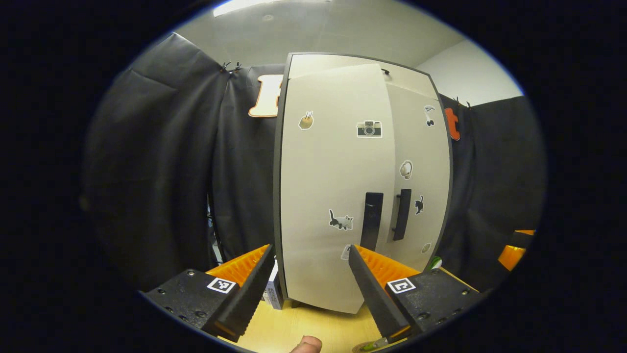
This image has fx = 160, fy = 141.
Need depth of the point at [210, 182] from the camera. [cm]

65.3 centimetres

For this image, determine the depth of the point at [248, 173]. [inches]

28.2 inches

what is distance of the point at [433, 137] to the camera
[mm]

328 millimetres

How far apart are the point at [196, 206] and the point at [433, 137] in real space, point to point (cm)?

91.9 centimetres

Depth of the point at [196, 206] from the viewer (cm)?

54.2 centimetres

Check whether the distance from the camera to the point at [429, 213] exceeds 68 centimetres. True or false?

False

